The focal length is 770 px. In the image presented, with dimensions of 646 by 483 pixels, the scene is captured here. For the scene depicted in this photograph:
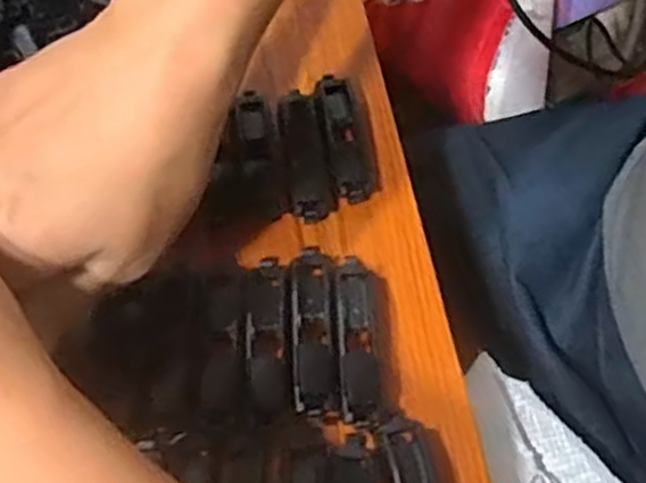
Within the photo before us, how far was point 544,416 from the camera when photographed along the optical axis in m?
0.36

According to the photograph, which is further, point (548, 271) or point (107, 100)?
point (548, 271)

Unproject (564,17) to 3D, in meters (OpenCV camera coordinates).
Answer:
(0.198, -0.183, 0.629)

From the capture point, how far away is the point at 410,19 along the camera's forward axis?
69.8cm

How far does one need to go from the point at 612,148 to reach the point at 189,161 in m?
0.30

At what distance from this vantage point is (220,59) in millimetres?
248

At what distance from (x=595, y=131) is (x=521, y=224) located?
8.3 cm

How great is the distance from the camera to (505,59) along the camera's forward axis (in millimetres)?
572

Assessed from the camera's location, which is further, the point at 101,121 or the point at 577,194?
the point at 577,194

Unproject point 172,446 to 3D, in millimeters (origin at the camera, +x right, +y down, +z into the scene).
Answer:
(-58, 78, 298)

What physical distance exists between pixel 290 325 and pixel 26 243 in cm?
11.3

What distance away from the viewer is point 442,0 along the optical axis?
683mm

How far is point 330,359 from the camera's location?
1.011 ft

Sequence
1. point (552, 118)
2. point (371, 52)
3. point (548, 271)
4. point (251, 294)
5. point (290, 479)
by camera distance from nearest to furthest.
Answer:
point (290, 479), point (251, 294), point (371, 52), point (548, 271), point (552, 118)

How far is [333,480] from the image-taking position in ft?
0.95

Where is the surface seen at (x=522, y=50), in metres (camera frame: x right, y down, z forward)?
(0.148, -0.142, 0.571)

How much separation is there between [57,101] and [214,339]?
0.377ft

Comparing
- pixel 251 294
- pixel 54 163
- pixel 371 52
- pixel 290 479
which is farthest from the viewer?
pixel 371 52

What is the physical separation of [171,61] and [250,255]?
4.58 inches

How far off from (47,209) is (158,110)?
45mm

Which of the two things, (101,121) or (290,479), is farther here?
(290,479)

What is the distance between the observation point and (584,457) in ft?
1.14

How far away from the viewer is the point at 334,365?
30.7cm
